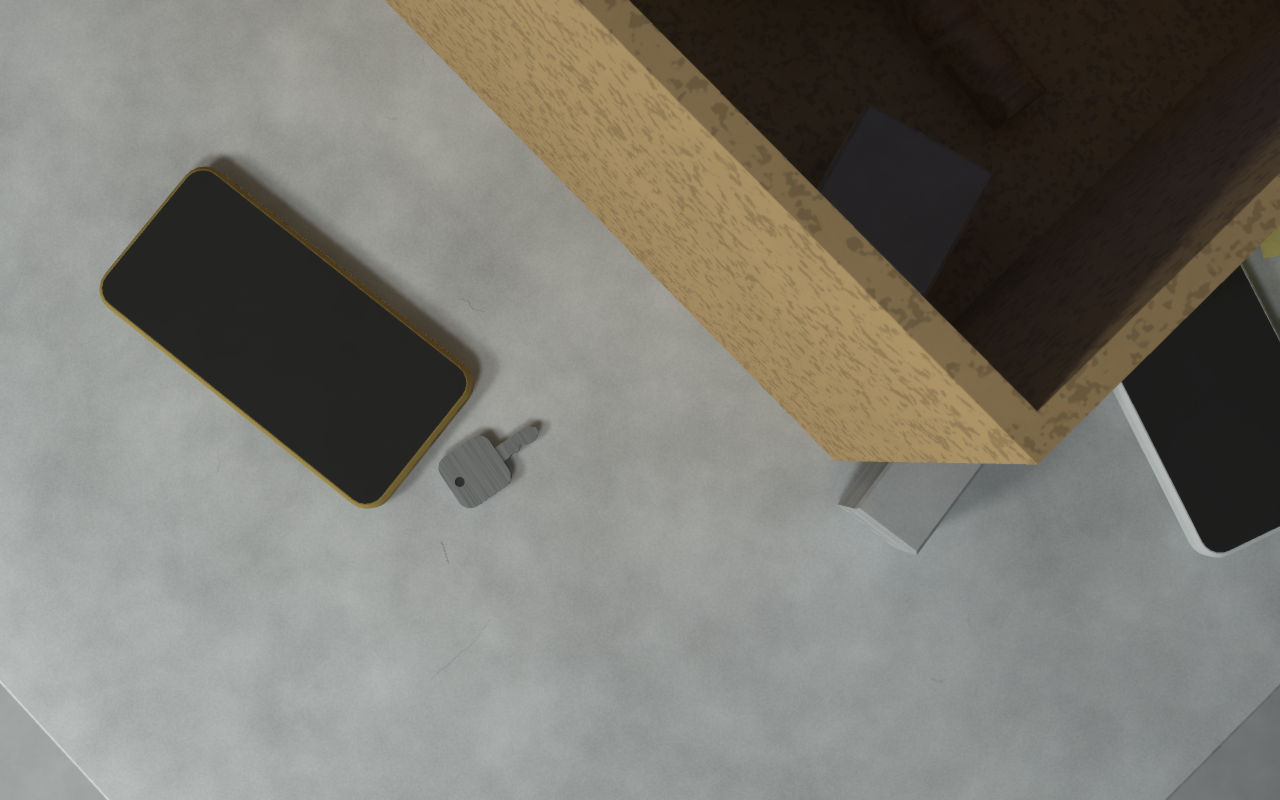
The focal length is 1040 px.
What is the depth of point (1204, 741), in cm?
41.4
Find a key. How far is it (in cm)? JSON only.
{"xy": [482, 466], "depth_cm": 41.9}
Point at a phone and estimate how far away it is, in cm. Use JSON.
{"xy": [286, 337], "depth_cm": 41.8}
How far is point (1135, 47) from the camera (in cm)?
42.7
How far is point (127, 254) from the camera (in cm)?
42.0
